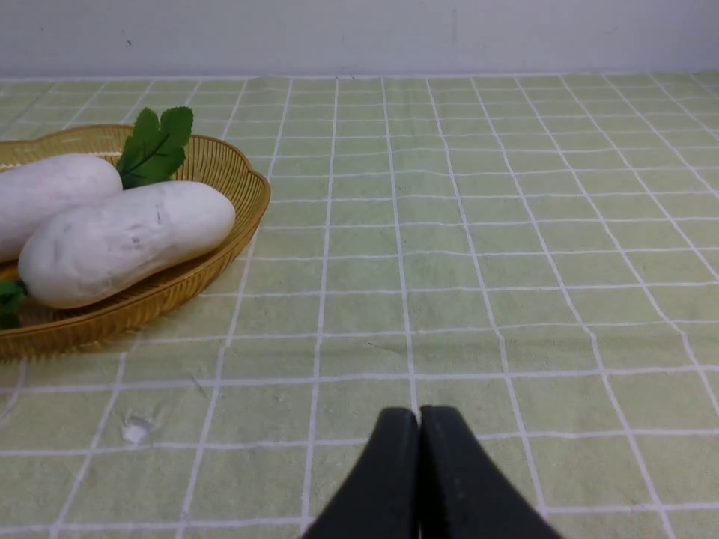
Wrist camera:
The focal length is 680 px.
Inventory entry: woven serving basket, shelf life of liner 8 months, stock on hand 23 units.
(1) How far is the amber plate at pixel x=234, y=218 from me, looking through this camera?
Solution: 428 millimeters from the camera.
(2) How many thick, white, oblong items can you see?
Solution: Two items
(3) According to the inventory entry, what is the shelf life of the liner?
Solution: The shelf life of the liner is 8 months.
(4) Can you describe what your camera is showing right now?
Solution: A brown woven basket holding two thick white oblong items and some green leaves sits at the left of a pale green surface marked with a grid of light lines, with dark gripper tips at the bottom.
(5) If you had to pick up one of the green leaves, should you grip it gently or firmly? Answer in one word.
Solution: Gently
